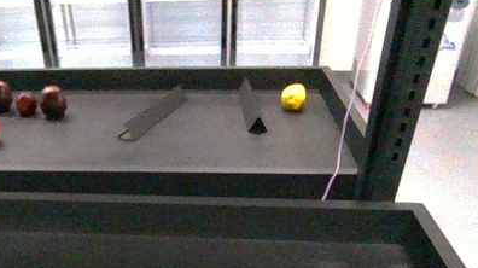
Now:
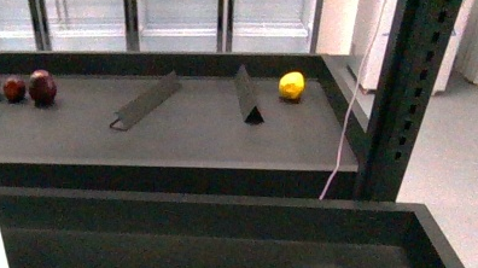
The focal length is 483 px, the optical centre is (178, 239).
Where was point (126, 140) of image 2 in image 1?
[134, 149]
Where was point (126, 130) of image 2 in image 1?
[134, 141]
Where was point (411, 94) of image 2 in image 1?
[404, 97]
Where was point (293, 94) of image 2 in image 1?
[295, 105]
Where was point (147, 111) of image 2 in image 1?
[154, 123]
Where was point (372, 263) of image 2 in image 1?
[372, 260]
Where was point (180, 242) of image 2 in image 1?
[187, 242]
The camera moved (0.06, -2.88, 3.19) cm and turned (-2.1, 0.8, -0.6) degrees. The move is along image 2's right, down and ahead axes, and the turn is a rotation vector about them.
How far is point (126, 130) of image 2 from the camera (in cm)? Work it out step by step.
Same point in image 1: (134, 141)
Lens distortion: small
With the camera's turn undone = (134, 141) rotated by (2.1, -0.8, 0.6) degrees = (128, 122)
Shift in y = 122 - 130 = -8 px, too small to triangulate
Depth ≈ 114.2 cm
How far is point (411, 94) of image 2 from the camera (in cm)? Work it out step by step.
Same point in image 1: (404, 97)
Lens distortion: small
With the camera's turn undone = (404, 97) rotated by (2.1, -0.8, 0.6) degrees = (400, 81)
Shift in y = 81 - 94 = -13 px
Pixels from centre = 81 - 239 = -158 px
Depth = (focal length · move down - pixels from centre · move ahead) / shift = (483 · (-2.88) - (-158) · 3.19) / (-13) = (-1391.04 - (-504.02)) / (-13) = -887.02 / (-13) = 68.2 cm
